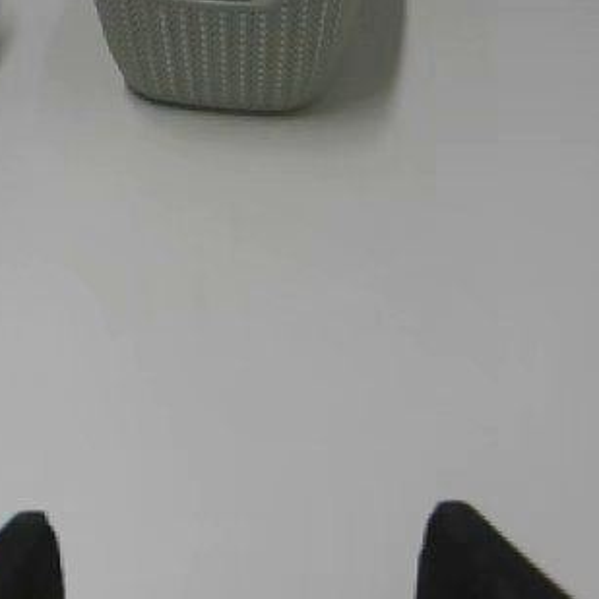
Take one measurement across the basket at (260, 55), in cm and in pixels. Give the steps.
Actual size: about 13.0 cm
Edge pixels: (105, 32), (349, 32)
Size in pixels = 349 - 105 = 244 px
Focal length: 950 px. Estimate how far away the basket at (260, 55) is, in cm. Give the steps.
Depth = focal length * actual size / size in pixels = 950 * 13.0 / 244 = 50.6 cm
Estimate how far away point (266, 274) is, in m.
0.45
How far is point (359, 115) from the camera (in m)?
0.53
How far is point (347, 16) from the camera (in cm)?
49.7
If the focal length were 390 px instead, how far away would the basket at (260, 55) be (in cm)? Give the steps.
Depth = focal length * actual size / size in pixels = 390 * 13.0 / 244 = 20.8 cm
